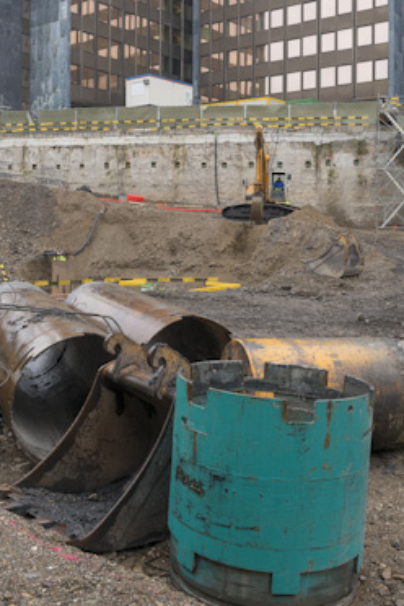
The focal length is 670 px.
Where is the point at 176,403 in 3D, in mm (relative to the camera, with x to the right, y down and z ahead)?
(-154, 602, 4128)

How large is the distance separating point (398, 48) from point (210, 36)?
57.5 ft

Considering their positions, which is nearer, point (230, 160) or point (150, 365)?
point (150, 365)

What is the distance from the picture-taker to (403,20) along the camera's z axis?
4940 cm

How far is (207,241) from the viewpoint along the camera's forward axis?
22.3m

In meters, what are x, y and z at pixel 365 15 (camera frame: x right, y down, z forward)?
(12.48, -21.84, 48.81)

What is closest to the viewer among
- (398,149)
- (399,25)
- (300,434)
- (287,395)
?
(300,434)

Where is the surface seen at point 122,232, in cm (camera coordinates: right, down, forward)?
(-274, -246, 2288)

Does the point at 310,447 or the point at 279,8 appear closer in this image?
the point at 310,447

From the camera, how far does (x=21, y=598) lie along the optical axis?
3.58 metres

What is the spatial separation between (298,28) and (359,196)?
2637 cm

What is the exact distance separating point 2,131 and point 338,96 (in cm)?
2708

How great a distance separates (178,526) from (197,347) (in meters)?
3.21

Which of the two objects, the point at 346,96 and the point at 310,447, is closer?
the point at 310,447

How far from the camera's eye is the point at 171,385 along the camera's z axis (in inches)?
189

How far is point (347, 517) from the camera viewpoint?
3921mm

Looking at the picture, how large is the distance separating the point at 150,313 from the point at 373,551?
2.95m

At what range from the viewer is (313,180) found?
1294 inches

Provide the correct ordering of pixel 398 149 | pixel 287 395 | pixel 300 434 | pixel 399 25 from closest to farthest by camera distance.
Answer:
pixel 300 434 → pixel 287 395 → pixel 398 149 → pixel 399 25

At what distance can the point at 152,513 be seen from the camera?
15.8ft

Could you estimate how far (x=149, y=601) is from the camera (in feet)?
12.1

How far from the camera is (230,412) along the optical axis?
3697 millimetres

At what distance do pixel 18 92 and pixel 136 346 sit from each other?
51.8 m
